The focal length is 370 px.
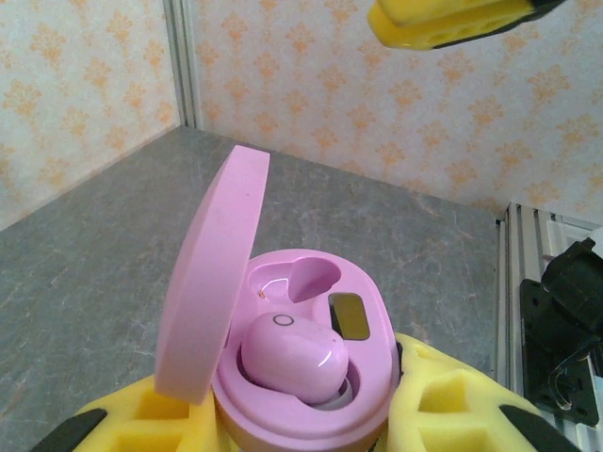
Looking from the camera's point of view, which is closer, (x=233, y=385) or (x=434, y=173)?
(x=233, y=385)

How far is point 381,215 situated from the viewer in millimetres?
650

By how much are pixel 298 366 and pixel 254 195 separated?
1.24 inches

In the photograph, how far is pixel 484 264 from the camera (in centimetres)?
57.4

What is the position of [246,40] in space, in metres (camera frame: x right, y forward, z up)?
(-0.101, 0.737, 0.374)

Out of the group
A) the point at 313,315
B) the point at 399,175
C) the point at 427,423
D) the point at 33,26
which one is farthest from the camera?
the point at 399,175

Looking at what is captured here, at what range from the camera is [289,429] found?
6.2 centimetres

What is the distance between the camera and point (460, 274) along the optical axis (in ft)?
1.81

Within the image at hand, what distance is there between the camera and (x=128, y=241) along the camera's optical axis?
21.94 inches

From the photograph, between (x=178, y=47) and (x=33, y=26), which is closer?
(x=33, y=26)

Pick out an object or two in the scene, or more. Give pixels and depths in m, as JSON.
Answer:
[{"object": "case", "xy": [371, 297], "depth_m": 0.092}]

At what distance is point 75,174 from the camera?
665 mm

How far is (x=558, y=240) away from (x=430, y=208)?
0.22m

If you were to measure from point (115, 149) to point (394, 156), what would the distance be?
55.9cm

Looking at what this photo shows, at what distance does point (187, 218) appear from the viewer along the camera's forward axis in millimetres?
608

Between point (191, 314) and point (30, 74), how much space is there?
67.0 centimetres

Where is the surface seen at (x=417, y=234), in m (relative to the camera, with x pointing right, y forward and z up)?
(0.201, 0.616, -0.013)

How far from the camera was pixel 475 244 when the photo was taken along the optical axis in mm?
608
